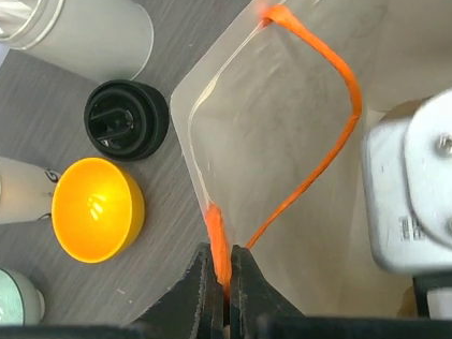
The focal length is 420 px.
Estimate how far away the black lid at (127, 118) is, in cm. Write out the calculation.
Physical span ≈ 8.5 cm
Edges: (127, 80), (127, 160)
Apparent span = 160 - 80 = 80 px
Distance = focal length * physical span / apparent span = 420 * 8.5 / 80 = 44.6 cm
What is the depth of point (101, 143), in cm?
46.0
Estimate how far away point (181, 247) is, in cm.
46.3
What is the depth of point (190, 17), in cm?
47.1
